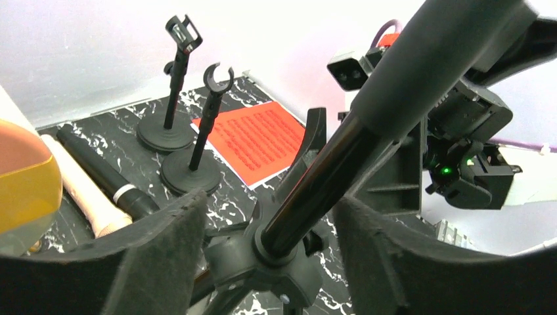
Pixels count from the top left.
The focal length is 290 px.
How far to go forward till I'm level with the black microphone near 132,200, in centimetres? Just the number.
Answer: 13.8
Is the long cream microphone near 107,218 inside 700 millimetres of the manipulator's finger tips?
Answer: yes
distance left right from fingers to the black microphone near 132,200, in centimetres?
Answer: left 20.5
